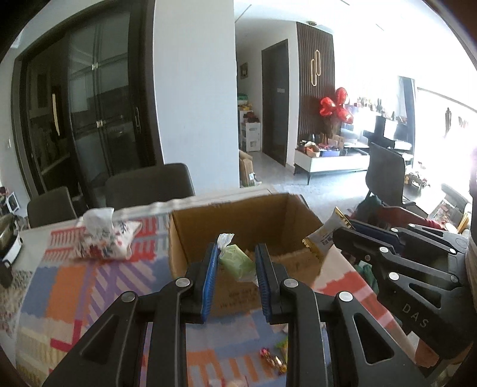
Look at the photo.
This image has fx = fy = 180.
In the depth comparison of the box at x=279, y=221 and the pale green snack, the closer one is the pale green snack.
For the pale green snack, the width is 0.017m.
